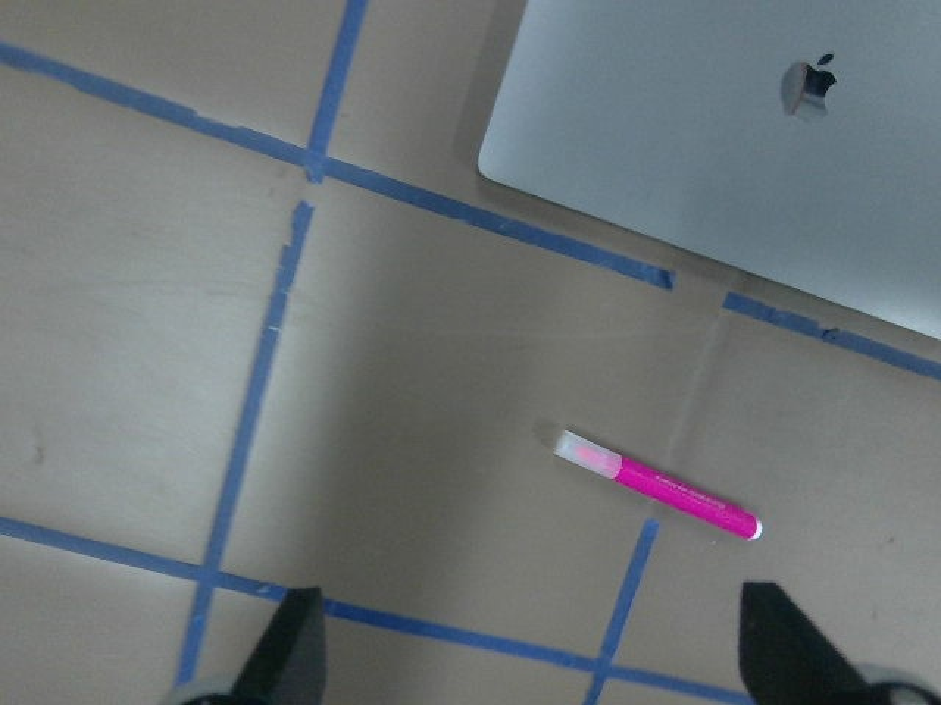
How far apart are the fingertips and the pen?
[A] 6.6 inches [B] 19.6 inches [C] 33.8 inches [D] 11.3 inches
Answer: [D] 11.3 inches
